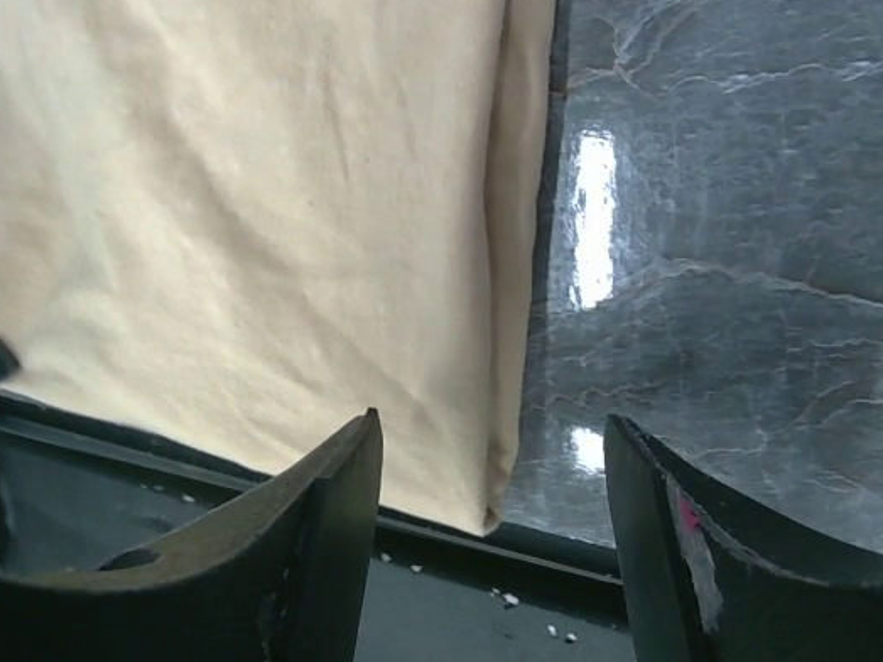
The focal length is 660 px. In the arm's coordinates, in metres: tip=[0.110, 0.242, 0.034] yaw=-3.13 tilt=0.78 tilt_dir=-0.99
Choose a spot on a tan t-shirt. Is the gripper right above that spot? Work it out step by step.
Tan t-shirt: at (252, 188)
Going straight down, the gripper lands at: (538, 402)
Error right in the picture ~ -0.074 m
Error up in the picture ~ 0.054 m
Picture right, in the arm's axes = (cos(yaw), sin(yaw)) = (cos(-3.13), sin(-3.13)) = (-1.000, -0.012)
Picture up, in the arm's axes = (-sin(yaw), cos(yaw)) = (0.012, -1.000)
Move = error right * picture right + error up * picture up = -0.074 * (-1.000, -0.012) + 0.054 * (0.012, -1.000) = (0.075, -0.053) m
Target = tip + move = (0.110, 0.242) + (0.075, -0.053) = (0.185, 0.189) m
Distance to move = sqrt(0.075**2 + (-0.053)**2) = 0.092 m
Lined up (within 0.02 m)? 0.092 >= 0.02, so no
